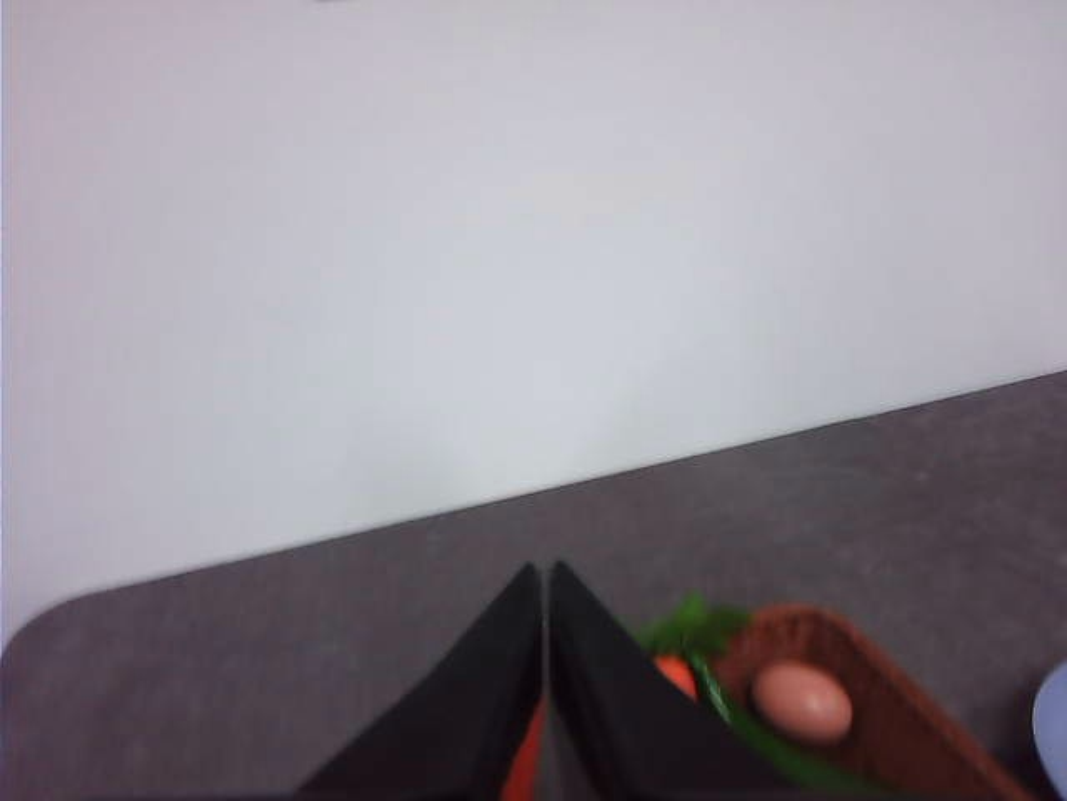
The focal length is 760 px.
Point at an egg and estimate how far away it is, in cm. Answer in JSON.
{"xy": [797, 696], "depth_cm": 46.3}
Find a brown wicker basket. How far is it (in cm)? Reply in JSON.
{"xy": [902, 743], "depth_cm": 43.3}
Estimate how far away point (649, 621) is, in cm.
60.8
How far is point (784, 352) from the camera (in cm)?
82.2
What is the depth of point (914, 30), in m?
0.712
